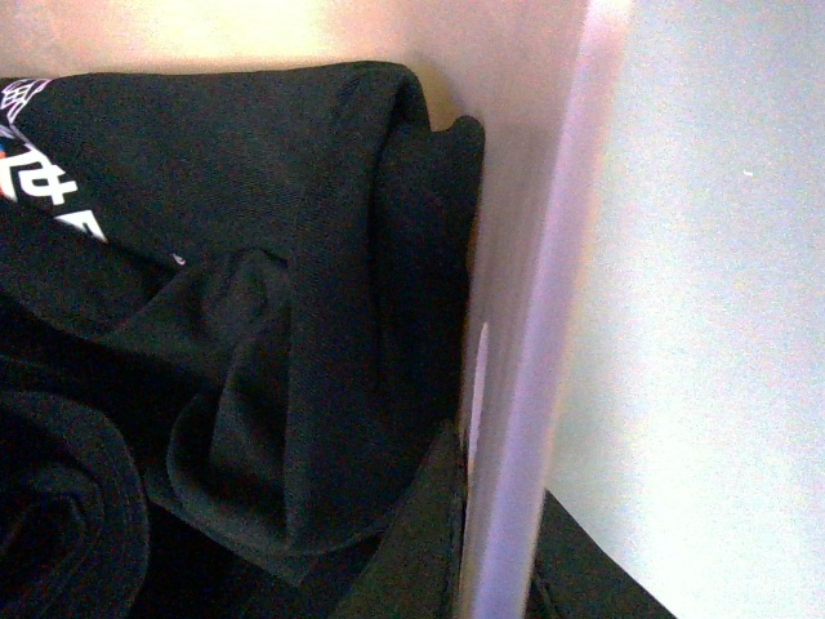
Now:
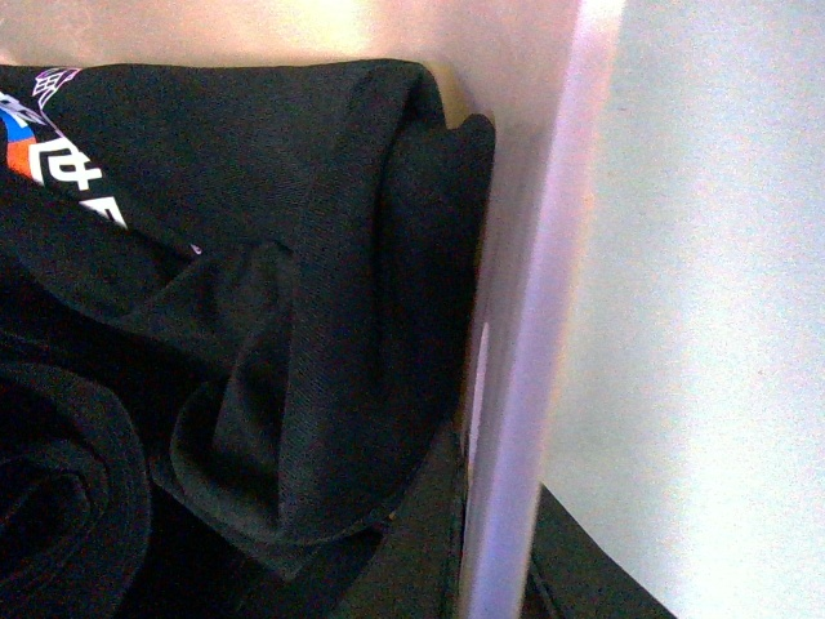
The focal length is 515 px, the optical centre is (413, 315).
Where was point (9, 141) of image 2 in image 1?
out of view
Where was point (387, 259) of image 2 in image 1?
moved
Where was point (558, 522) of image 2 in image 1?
on the gripper
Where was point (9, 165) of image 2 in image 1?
out of view
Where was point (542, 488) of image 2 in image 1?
on the gripper
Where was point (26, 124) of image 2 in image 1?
out of view
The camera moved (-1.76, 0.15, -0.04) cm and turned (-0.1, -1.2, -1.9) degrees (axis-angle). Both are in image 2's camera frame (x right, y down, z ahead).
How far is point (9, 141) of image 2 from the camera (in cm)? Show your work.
Same point in image 1: out of view, so can't triangulate
Depth ≈ 20.3 cm
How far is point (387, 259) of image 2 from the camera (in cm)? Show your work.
Same point in image 1: it moved, so can't triangulate
Depth ≈ 12.2 cm
